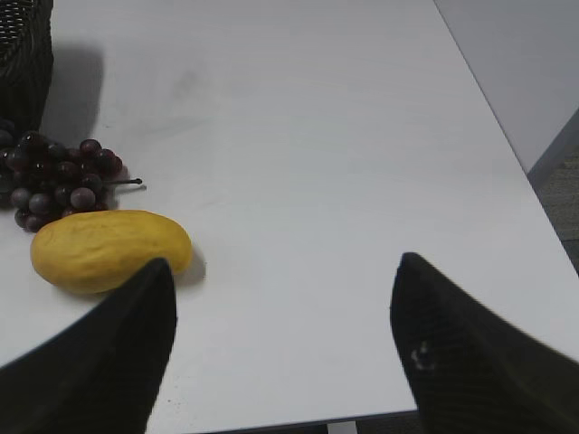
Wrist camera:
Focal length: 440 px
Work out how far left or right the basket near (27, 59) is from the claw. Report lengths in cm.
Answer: left: 24.5 cm
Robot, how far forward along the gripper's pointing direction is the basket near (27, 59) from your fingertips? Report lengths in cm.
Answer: 35.9 cm
